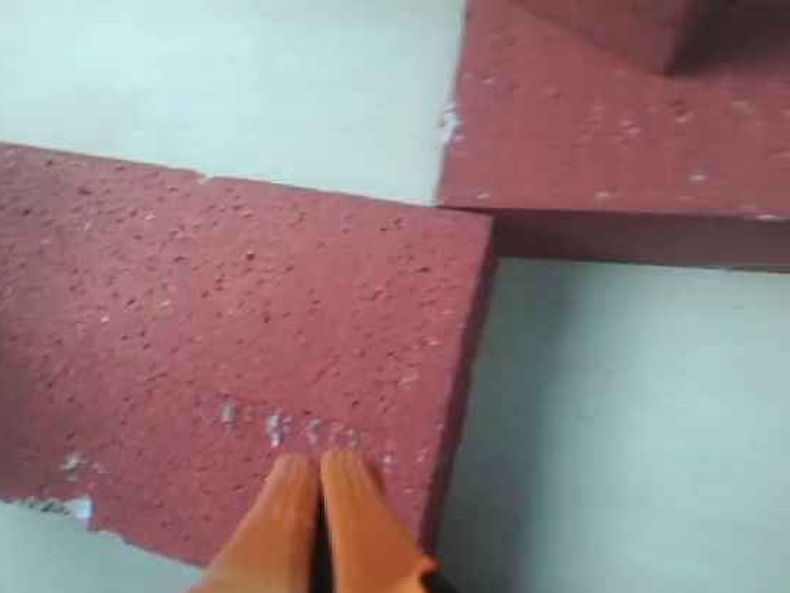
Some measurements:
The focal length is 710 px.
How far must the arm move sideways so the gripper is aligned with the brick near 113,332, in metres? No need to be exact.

left 0.07 m

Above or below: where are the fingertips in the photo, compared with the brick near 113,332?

below

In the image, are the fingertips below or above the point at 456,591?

above

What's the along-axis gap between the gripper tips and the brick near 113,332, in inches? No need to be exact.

4 in

